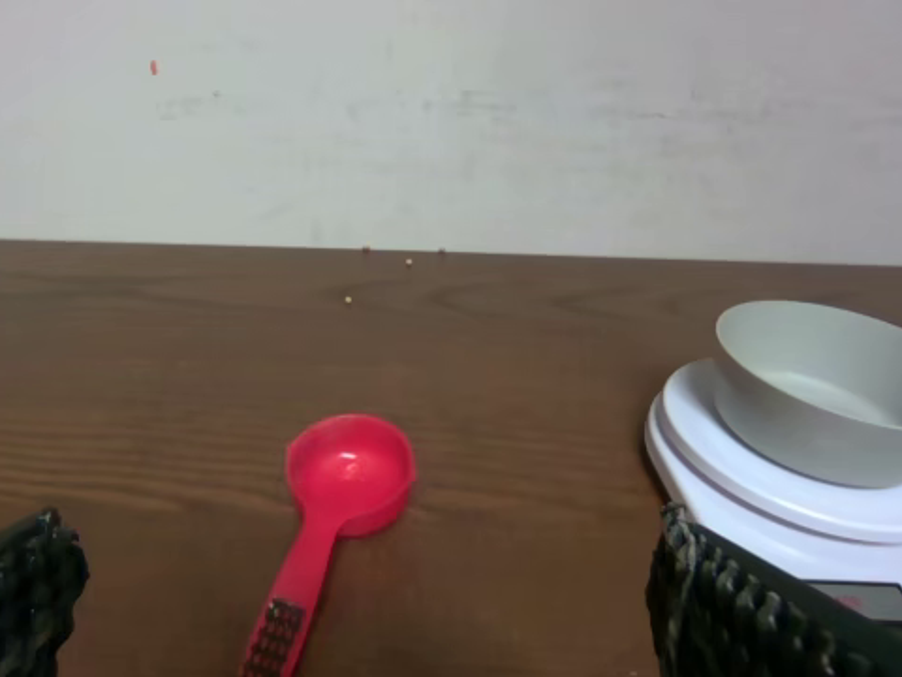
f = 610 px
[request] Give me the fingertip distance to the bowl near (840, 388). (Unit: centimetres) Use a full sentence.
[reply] The bowl near (840, 388) is located 37 centimetres from the end effector's fingertips.
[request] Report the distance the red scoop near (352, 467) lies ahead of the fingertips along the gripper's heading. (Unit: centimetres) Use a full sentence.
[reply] Only counting the approach direction, the red scoop near (352, 467) is forward of the fingertip plane by 19 centimetres.
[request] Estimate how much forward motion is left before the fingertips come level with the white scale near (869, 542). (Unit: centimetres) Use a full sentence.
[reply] Depth-wise, along the approach, the white scale near (869, 542) lies in front of the fingers by 14 centimetres.
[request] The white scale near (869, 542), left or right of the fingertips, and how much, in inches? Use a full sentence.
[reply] Lining my fingers up with the white scale near (869, 542) takes a sideways move of 9 inches to the right.
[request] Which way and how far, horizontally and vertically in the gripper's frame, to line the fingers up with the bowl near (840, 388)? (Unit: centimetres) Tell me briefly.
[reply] Go 27 centimetres to the right and 11 centimetres down.
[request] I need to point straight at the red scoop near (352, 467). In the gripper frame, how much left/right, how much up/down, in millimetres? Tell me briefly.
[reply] Go 10 millimetres to the left and 133 millimetres down.
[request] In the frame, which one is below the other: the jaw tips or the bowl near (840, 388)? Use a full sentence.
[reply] In the frame, the jaw tips are below the bowl near (840, 388).
